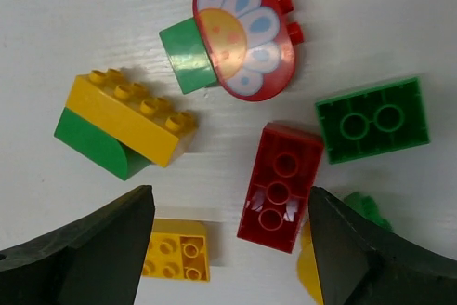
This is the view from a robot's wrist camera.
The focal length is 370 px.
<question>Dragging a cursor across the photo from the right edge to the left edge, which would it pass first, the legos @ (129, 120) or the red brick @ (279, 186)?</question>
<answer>the red brick</answer>
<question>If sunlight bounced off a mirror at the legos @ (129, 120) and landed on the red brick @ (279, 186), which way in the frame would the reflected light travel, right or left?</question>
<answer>right</answer>
